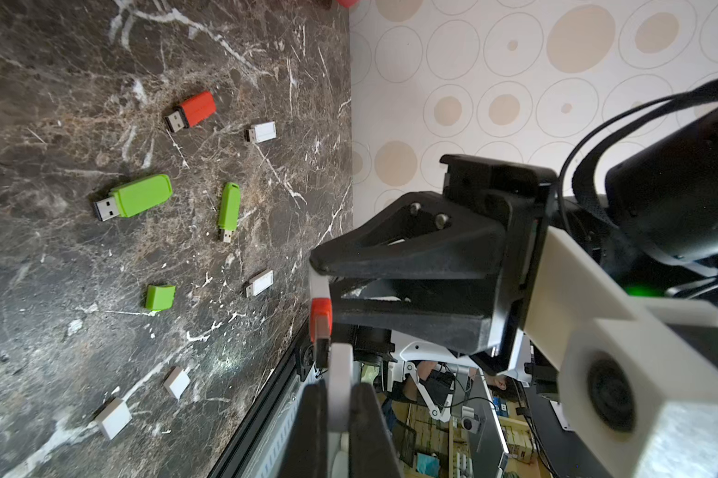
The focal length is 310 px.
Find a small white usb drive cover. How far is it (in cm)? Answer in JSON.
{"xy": [341, 369], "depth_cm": 9.5}
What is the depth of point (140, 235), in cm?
22.4
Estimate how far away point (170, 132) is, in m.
0.242
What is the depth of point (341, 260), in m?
0.132
